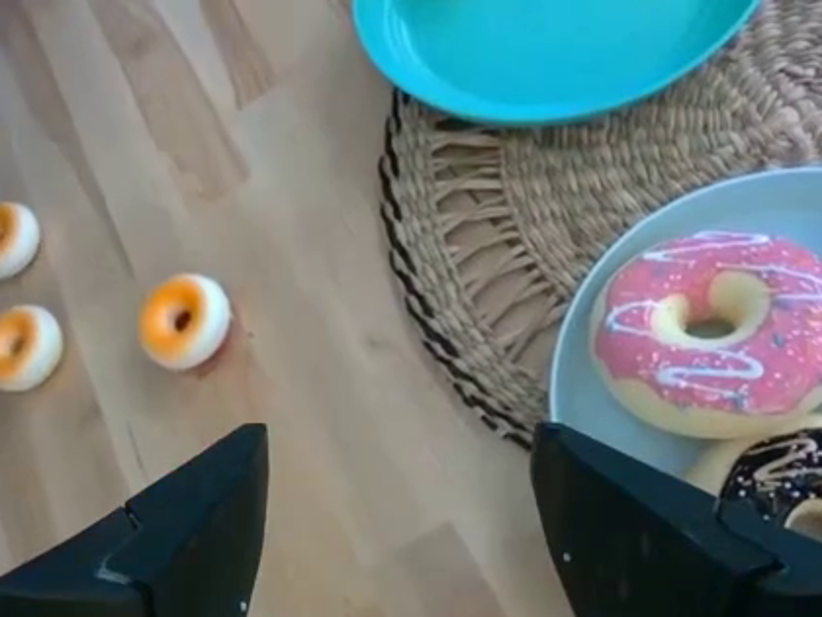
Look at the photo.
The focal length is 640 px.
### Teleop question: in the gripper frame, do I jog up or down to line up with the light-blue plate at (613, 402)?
Move the gripper down.

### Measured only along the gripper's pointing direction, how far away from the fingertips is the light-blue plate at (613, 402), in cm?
Estimated 12.5 cm.

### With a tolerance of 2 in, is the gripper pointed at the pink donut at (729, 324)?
Nope

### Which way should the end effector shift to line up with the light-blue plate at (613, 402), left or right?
Pretty sure it's right.

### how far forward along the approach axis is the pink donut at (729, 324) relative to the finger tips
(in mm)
Approx. 124 mm.

